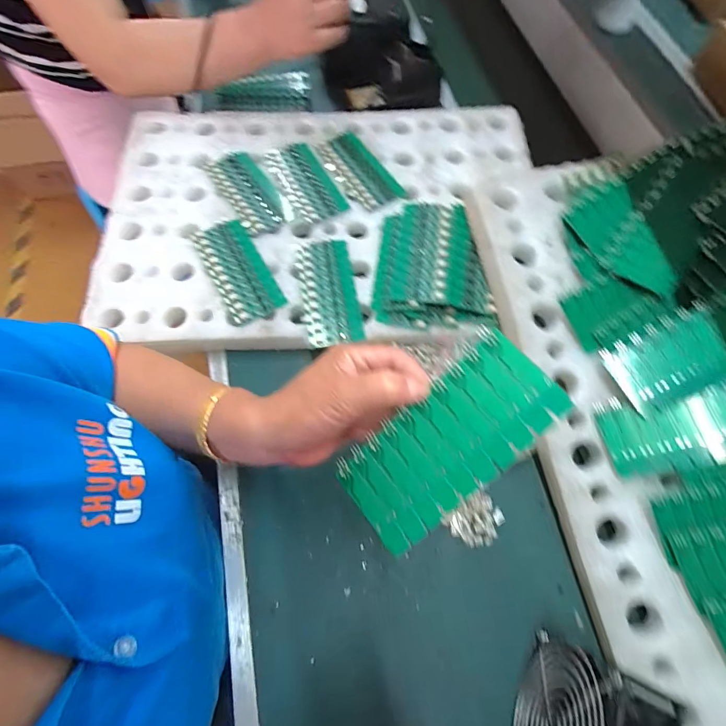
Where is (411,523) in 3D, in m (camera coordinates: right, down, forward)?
(0.029, 0.097, 0.229)

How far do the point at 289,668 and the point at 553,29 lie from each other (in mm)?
1242

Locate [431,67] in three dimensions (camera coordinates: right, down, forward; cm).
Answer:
(10.4, -44.7, 57.2)

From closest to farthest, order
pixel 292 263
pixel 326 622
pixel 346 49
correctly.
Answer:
pixel 326 622 → pixel 292 263 → pixel 346 49

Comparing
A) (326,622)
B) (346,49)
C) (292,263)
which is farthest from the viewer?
(346,49)

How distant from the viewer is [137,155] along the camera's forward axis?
52.1 cm

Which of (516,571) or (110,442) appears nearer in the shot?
(110,442)

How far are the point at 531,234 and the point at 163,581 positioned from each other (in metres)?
0.448

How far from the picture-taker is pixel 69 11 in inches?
19.78

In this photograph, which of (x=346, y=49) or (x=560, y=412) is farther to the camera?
(x=346, y=49)

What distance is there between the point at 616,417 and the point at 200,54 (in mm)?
667

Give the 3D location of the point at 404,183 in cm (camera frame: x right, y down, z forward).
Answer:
(5.6, -24.5, 51.6)

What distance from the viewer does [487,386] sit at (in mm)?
225

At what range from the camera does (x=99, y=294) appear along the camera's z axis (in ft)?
1.420

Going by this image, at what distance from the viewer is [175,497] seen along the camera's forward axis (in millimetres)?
276

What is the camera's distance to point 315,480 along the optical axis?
0.393 metres

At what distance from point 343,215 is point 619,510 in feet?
1.441

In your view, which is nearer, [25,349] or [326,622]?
[25,349]

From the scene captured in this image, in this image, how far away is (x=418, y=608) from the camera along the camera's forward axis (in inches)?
13.97

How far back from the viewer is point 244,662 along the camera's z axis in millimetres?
332

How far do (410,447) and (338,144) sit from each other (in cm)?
47.6

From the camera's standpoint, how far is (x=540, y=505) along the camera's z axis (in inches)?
15.02

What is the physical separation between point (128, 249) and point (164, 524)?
1.170 feet
